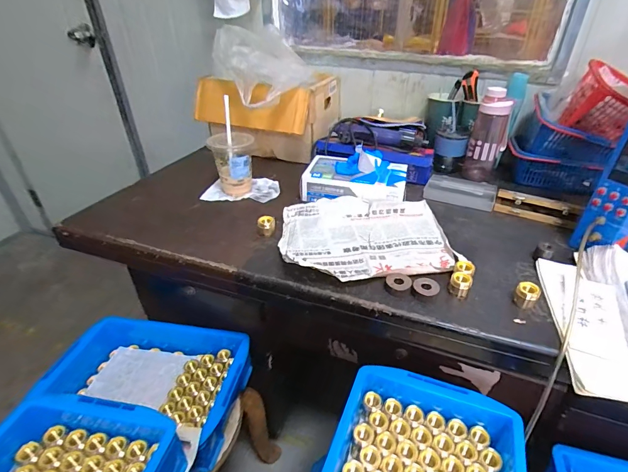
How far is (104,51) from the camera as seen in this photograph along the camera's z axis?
1288 millimetres

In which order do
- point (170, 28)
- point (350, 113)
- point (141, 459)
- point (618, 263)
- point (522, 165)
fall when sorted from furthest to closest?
point (170, 28), point (350, 113), point (522, 165), point (618, 263), point (141, 459)

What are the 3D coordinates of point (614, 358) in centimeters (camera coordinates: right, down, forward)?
(38.7, 15.7, 42.7)

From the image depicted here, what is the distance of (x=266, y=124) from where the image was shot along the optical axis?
88.9 centimetres

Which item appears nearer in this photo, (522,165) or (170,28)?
(522,165)

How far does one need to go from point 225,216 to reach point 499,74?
0.78 m

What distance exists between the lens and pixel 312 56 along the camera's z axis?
3.439 feet

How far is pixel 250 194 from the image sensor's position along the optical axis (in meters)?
0.82

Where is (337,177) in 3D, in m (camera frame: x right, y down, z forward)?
(0.053, -0.124, 0.754)

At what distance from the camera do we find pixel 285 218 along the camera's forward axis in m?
0.72

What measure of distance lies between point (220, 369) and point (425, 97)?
2.779ft

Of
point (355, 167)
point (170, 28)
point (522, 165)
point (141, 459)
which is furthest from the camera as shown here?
point (170, 28)

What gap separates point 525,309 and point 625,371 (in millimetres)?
134

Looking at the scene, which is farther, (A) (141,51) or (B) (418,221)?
(A) (141,51)

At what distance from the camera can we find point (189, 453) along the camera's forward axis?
0.55 meters

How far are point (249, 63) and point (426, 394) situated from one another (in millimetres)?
753

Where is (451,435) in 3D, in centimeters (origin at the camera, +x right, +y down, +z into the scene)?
(20.5, 29.7, 50.8)

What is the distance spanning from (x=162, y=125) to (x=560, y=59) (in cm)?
125.6

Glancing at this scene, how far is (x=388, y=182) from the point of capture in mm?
735

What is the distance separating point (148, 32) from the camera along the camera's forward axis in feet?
3.86

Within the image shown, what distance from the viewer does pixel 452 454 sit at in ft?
1.59

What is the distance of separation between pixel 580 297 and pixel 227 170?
696 mm

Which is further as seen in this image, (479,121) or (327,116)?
(327,116)
